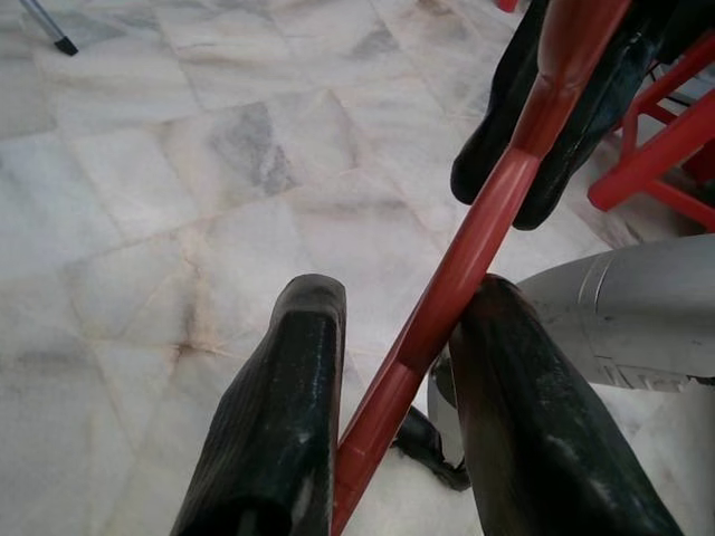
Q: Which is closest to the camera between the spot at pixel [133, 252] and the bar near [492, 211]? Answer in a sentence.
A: Between the spot at pixel [133, 252] and the bar near [492, 211], the lens is nearest to the bar near [492, 211].
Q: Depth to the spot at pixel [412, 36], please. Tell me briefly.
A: The spot at pixel [412, 36] sits 1289 millimeters from the camera.
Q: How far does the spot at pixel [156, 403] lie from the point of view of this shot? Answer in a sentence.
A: From the viewpoint of this photo, the spot at pixel [156, 403] is 695 millimeters away.
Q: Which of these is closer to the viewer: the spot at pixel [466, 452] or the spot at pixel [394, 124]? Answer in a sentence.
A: For the spot at pixel [466, 452] versus the spot at pixel [394, 124], closer to the camera is the spot at pixel [466, 452].
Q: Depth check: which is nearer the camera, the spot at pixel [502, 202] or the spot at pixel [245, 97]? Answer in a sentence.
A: Of the spot at pixel [502, 202] and the spot at pixel [245, 97], the camera is closer to the spot at pixel [502, 202].
